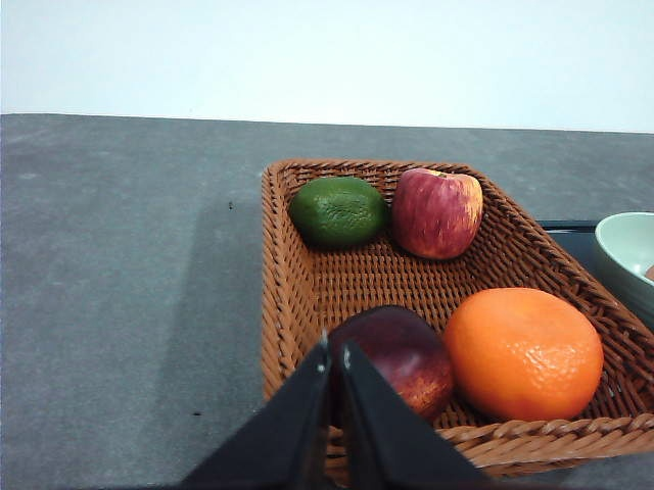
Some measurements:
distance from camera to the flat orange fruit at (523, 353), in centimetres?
21.7
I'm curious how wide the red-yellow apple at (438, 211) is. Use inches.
2.7
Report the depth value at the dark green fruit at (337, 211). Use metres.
0.355
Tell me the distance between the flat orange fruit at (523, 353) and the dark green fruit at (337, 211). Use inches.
7.1
